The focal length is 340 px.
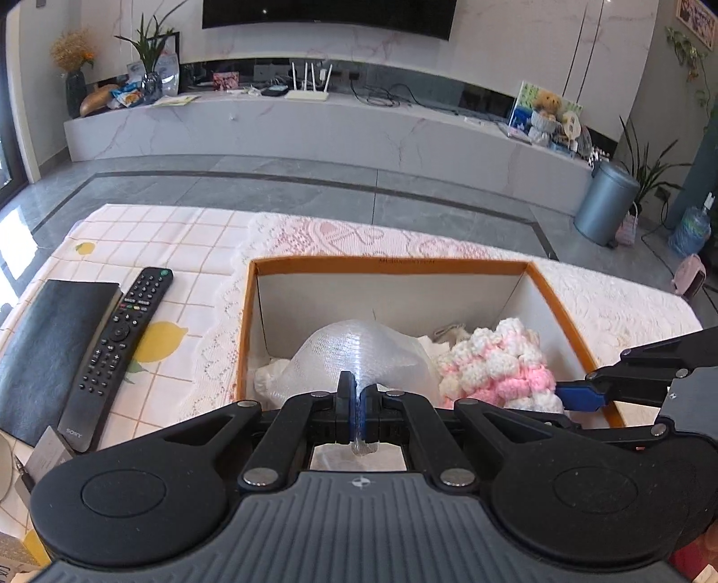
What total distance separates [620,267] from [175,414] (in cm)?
176.8

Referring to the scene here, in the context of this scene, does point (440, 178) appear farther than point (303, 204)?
Yes

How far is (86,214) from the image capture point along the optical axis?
1081 mm

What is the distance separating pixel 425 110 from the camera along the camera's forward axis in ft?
4.529

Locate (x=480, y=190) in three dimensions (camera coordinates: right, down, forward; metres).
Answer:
(0.591, -0.531, 1.492)

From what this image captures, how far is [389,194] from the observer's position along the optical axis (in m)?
1.331

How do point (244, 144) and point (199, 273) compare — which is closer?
point (199, 273)

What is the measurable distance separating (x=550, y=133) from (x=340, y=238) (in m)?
1.549

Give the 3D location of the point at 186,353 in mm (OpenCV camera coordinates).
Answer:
(-155, 48, 273)

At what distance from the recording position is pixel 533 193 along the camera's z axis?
1.463m

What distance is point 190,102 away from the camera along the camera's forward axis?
127.2 centimetres

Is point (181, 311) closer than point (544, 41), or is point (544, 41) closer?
point (181, 311)

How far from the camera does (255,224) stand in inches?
16.38

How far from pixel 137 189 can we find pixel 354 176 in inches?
39.57

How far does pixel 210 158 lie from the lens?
1.447 metres

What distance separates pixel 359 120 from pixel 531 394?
1.438 meters

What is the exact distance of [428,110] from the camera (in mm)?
1388

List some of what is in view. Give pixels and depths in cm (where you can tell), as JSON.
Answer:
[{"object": "remote control", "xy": [119, 354], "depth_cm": 24.3}, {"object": "thin white mesh cloth", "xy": [359, 354]}, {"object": "orange-rimmed box", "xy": [386, 265], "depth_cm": 22.2}]
